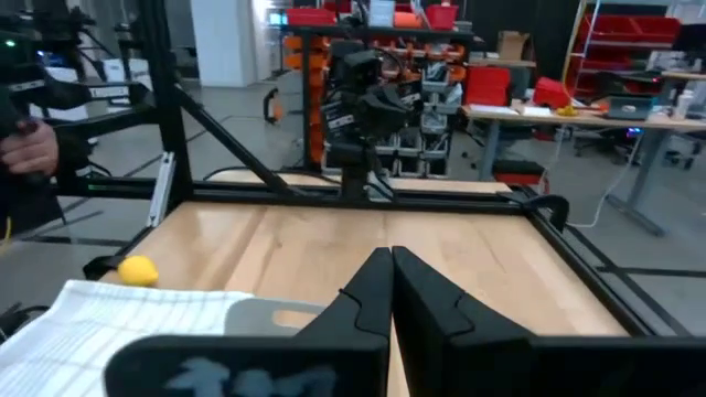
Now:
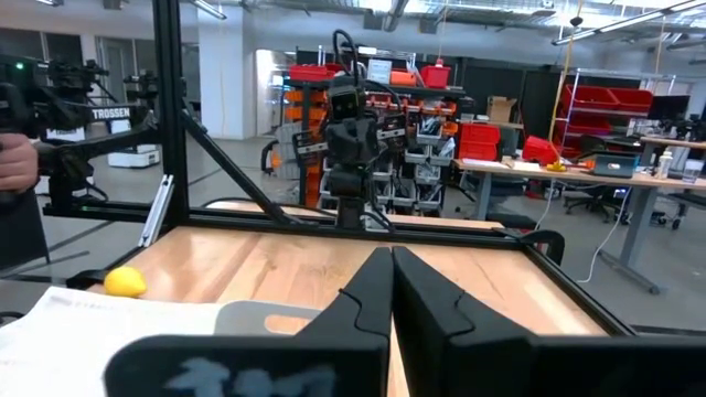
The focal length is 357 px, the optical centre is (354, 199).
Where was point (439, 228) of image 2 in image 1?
[443, 195]
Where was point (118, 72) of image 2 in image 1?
[106, 16]
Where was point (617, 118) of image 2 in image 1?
[638, 51]
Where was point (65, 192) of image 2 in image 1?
[70, 172]
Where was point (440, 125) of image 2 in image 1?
[447, 70]
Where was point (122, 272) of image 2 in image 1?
[135, 262]
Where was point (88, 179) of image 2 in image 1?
[90, 157]
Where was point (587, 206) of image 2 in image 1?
[598, 147]
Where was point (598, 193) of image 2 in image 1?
[610, 134]
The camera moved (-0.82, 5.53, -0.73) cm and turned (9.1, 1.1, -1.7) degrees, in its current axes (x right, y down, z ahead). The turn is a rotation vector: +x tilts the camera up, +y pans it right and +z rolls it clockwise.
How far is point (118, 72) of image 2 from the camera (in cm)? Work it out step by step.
Match in image 1: (106, 16)
Lens distortion: small
Without the rotation = (106, 16) rotated by (-9.1, -1.1, 1.7) degrees = (117, 74)
Shift in y = 74 − 72 = 2 px, too small to triangulate
Estimated depth ≈ 433.9 cm
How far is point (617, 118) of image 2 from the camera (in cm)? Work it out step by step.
Match in image 1: (638, 51)
Lens distortion: small
Without the rotation = (638, 51) rotated by (-9.1, -1.1, 1.7) degrees = (617, 123)
Shift in y = 123 − 118 = 5 px, too small to triangulate
Estimated depth ≈ 390.9 cm
